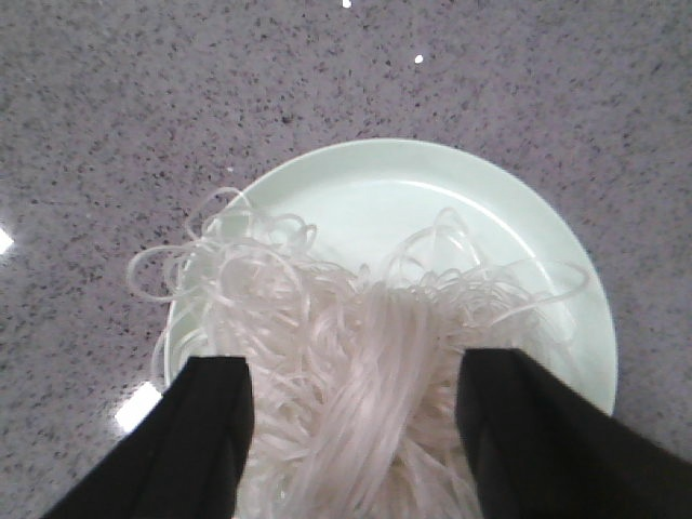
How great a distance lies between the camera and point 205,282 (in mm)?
232

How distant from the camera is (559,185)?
261 millimetres

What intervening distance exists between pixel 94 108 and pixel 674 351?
30.8 cm

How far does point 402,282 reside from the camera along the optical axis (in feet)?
0.800

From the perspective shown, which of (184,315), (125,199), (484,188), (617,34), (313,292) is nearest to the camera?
(313,292)

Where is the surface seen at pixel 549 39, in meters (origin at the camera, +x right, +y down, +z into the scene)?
(0.114, -0.114, 0.294)

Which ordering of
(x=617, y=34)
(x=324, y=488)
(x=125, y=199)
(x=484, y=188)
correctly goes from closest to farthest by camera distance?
(x=324, y=488)
(x=484, y=188)
(x=125, y=199)
(x=617, y=34)

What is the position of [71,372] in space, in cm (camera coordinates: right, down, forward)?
(-12.1, 5.6, 23.9)

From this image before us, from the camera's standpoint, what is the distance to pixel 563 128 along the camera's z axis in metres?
0.273

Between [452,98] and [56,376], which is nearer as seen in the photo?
[56,376]

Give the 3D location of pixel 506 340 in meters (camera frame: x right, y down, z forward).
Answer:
(0.067, 0.038, 0.219)

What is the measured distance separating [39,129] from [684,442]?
13.40 inches

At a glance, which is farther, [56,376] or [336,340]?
[56,376]

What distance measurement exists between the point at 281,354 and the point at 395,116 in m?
0.147

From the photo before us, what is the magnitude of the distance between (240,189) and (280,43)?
93 millimetres

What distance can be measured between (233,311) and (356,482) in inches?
3.43

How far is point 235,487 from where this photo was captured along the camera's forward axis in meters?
0.096

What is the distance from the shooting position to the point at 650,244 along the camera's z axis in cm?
24.8

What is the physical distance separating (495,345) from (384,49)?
175mm

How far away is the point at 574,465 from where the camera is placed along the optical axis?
79 mm

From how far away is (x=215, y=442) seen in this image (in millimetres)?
83

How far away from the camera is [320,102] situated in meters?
0.287

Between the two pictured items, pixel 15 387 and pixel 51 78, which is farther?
pixel 51 78
